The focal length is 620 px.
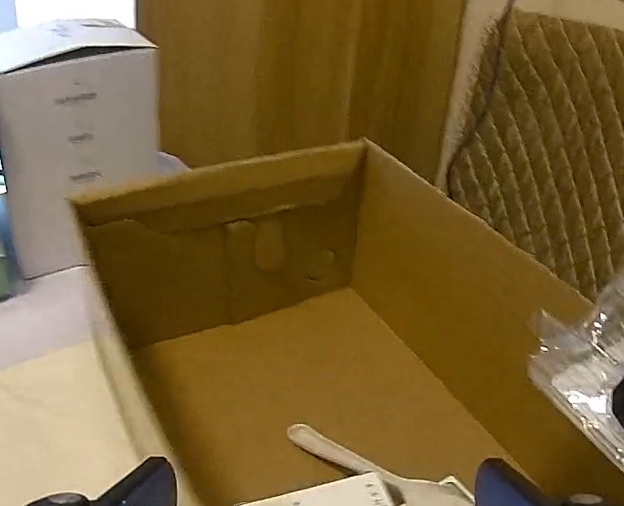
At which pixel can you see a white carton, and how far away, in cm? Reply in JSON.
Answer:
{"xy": [82, 129], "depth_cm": 42.6}

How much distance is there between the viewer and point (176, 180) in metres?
0.356

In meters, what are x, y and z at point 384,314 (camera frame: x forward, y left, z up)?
(0.451, -0.053, -0.045)

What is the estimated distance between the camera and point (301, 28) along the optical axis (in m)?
0.682

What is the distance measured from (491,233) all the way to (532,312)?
4.9 cm

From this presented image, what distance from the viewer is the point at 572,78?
65.9 cm

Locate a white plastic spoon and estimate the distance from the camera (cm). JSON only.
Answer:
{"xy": [332, 449], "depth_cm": 34.5}

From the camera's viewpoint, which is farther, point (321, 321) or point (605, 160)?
point (605, 160)

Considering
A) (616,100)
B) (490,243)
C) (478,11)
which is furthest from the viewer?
(478,11)

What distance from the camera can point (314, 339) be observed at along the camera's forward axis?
0.435 m

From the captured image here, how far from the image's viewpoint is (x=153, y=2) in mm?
565

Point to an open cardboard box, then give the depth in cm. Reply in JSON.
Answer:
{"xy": [515, 295], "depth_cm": 32.7}

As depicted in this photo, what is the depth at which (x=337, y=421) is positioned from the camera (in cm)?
37.9

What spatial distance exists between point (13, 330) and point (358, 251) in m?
0.261

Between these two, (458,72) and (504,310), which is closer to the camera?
(504,310)

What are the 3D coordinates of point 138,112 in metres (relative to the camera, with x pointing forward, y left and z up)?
(0.446, 0.129, 0.107)

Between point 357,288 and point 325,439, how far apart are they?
14.8 cm

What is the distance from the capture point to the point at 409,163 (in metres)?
0.898

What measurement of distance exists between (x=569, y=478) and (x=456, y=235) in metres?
0.157

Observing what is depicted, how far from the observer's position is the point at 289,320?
17.50 inches
